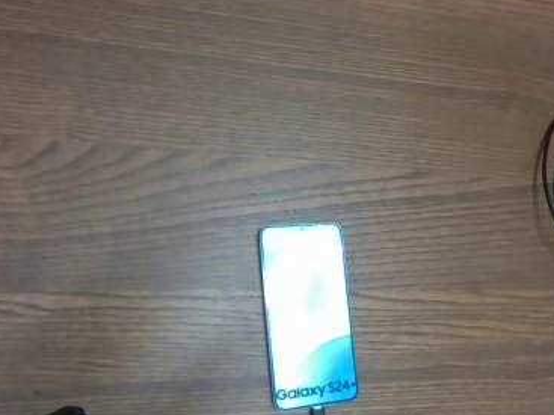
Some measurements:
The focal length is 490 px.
### Is the phone more than 4 centimetres wide, edge to edge?
Yes

### Tell me the distance between the camera and the phone. Measure in centimeters. Just the number.
43.4

### Along whichever side is longest, how long is the phone? Measure in centimeters. Just the number.
15.7

